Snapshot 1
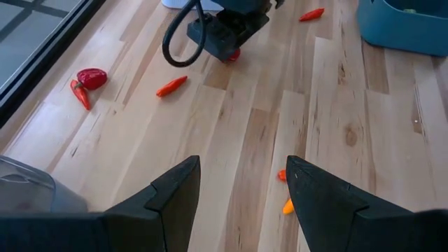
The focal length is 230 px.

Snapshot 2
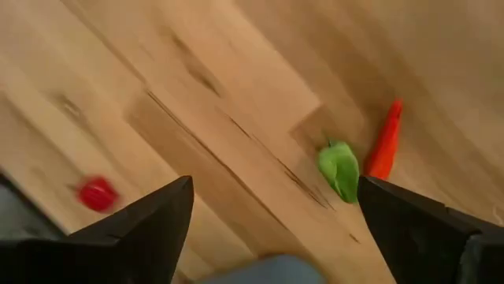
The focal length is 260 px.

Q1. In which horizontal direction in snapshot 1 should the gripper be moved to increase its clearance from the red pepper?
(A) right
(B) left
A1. (A) right

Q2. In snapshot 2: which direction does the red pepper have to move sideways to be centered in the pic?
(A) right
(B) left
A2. (B) left

